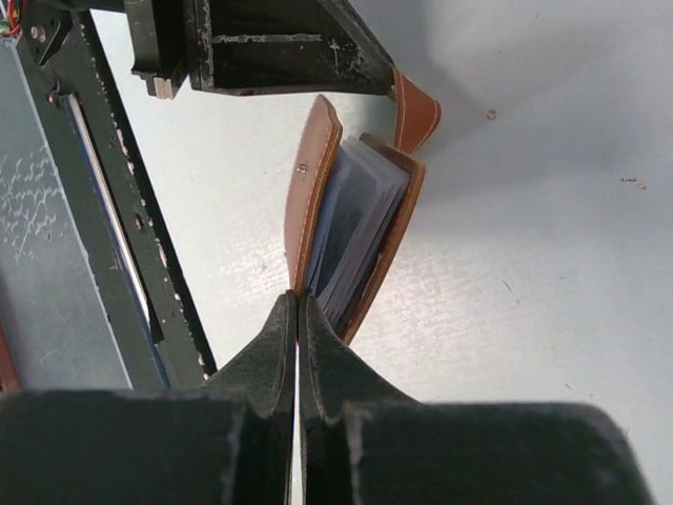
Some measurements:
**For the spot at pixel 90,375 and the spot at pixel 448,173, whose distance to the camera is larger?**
The spot at pixel 90,375, by depth.

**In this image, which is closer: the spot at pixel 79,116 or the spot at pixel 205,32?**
Looks like the spot at pixel 205,32.

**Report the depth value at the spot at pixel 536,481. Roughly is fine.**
Around 31 millimeters.

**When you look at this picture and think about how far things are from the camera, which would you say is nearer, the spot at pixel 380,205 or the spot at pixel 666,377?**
The spot at pixel 380,205 is closer.

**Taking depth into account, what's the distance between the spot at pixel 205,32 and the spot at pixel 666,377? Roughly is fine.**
Looks like 219 millimeters.

